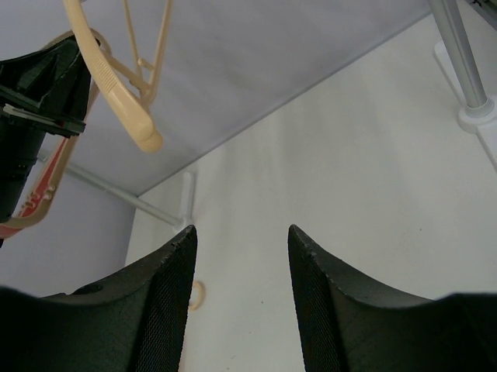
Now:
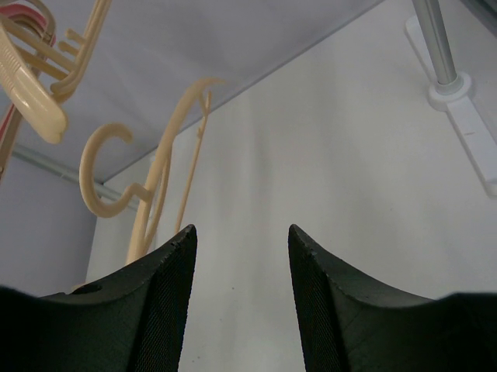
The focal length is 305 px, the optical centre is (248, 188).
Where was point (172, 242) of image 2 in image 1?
on the gripper
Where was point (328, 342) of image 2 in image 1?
on the gripper
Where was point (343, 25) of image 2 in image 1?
[372, 49]
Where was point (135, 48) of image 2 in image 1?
[174, 73]
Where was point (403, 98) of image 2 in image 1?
[432, 120]
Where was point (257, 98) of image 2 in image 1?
[287, 118]
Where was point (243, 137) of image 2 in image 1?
[273, 155]
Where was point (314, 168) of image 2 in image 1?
[343, 187]
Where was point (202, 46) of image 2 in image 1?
[235, 70]
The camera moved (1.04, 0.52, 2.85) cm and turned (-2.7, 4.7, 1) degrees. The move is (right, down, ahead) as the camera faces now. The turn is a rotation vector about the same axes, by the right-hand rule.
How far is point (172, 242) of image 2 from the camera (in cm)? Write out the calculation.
In image 1: it moves with the camera, so can't triangulate
Estimated depth ≈ 11.7 cm
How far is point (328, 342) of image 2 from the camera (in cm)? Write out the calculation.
In image 1: it moves with the camera, so can't triangulate
Estimated depth ≈ 7.7 cm
